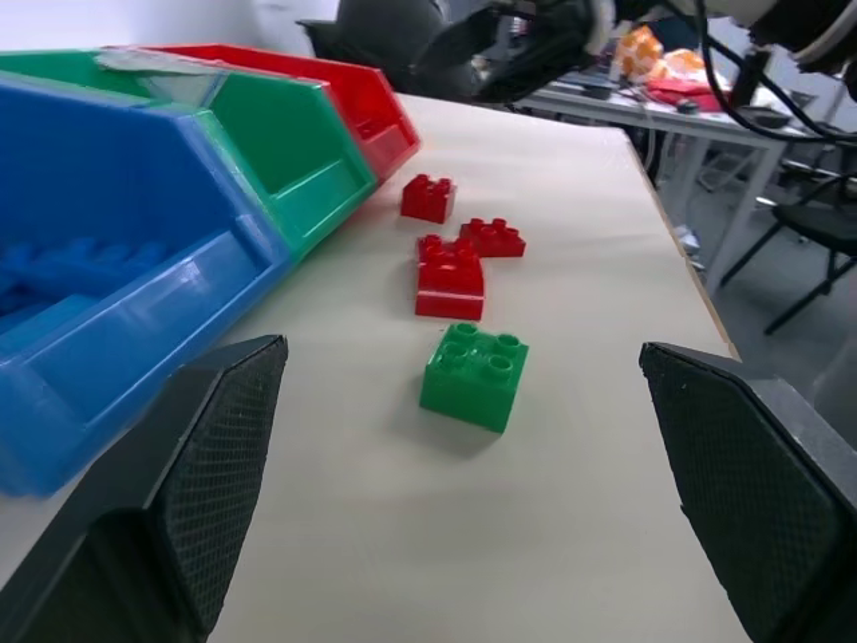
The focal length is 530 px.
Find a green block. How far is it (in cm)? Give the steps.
Location: (474, 369)
Edge pixels: (430, 359), (516, 388)
Size in the image = sqrt((516 - 430)^2 + (388 - 359)^2) = 91 px
Physical size: about 3.2 cm
Distance from the camera = focal length * physical size / size in the image = 530 * 3.2 / 91 = 18.6 cm
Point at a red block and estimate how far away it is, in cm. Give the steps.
Location: (496, 240)
Edge pixels: (462, 237), (520, 237)
Size in the image = 520 - 462 = 58 px
Physical size: about 3.5 cm
Distance from the camera = focal length * physical size / size in the image = 530 * 3.5 / 58 = 32.0 cm
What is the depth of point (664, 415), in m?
0.09
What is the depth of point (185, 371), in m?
0.08
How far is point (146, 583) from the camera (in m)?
0.06
